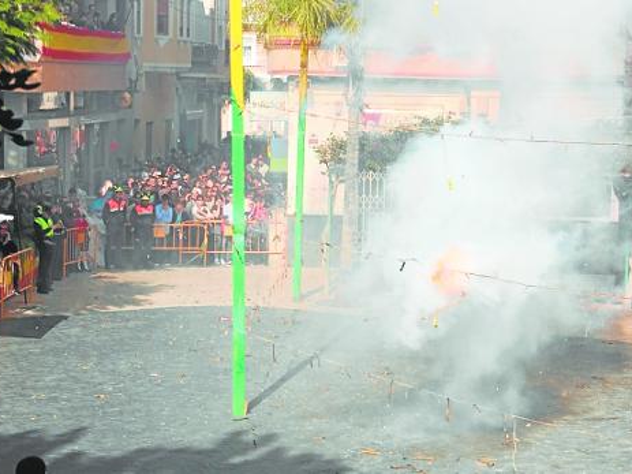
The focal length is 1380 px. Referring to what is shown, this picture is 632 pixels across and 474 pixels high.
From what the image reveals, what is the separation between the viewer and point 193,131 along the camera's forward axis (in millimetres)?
58286

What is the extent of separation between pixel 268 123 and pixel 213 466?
58.2 metres

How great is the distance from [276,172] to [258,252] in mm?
18752

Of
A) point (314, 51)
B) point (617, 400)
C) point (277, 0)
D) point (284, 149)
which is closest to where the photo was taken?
point (617, 400)

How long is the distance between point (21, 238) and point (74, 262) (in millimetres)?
2475

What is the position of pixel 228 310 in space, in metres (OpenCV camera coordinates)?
(-1.47, 1.24, 23.33)

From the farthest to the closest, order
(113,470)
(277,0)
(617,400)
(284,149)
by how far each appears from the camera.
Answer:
(284,149), (277,0), (617,400), (113,470)

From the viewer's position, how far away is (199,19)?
2129 inches

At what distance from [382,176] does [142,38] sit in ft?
65.1

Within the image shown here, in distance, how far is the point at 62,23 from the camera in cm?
3091

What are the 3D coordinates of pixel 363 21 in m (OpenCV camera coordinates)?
(0.81, -3.64, 23.32)

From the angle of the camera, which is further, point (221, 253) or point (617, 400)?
point (221, 253)

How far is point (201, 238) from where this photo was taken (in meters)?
28.9

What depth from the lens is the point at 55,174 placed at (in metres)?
28.8

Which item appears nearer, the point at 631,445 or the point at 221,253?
the point at 631,445

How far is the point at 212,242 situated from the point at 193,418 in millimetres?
13523

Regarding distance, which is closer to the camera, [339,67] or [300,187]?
[300,187]

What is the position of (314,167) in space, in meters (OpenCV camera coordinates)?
(-0.03, -1.54, 30.66)

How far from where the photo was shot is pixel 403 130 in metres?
26.2

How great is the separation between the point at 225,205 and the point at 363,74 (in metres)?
5.24

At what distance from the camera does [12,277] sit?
75.7ft

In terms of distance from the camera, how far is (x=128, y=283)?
26253 millimetres

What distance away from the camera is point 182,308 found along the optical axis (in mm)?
23480
